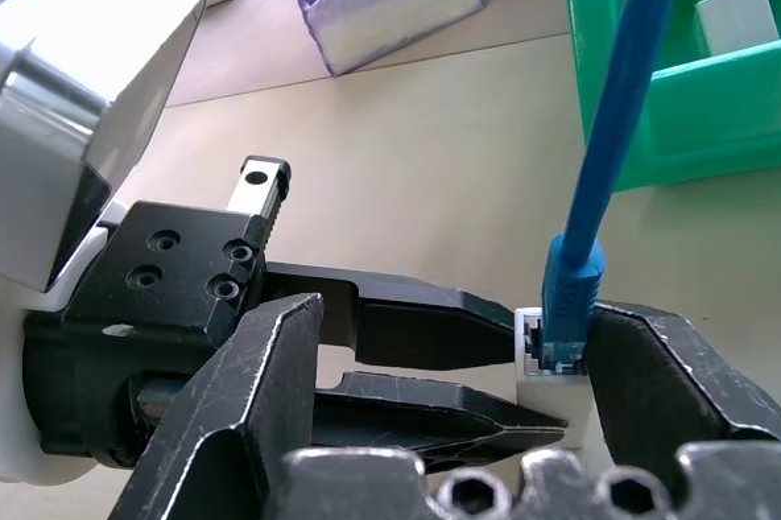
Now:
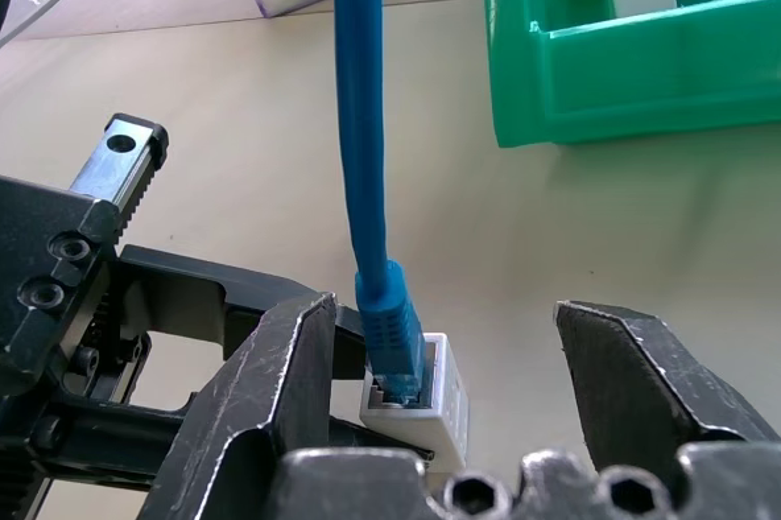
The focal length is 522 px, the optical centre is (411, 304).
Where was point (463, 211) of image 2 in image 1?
[542, 226]
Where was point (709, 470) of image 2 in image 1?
on the gripper
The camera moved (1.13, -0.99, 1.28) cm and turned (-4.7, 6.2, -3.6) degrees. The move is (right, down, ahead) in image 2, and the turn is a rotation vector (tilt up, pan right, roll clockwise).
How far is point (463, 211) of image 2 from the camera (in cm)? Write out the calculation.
Same point in image 1: (542, 226)
Lens distortion: small
Corrected for the turn = (542, 226) rotated by (4.7, -6.2, 3.6) degrees = (491, 190)
Parallax in x = 491 − 463 = 28 px
Pixels from centre = 491 − 411 = 80 px
Depth = (focal length × move right − pixels from centre × move ahead) / parallax = (522 × 1.13 − 80 × 1.28) / 28 = (589.86 − 102.4) / 28 = 487.46 / 28 = 17.4 cm
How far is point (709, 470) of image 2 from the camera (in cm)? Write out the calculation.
Same point in image 1: it moves with the camera, so can't triangulate
Estimated depth ≈ 5.9 cm
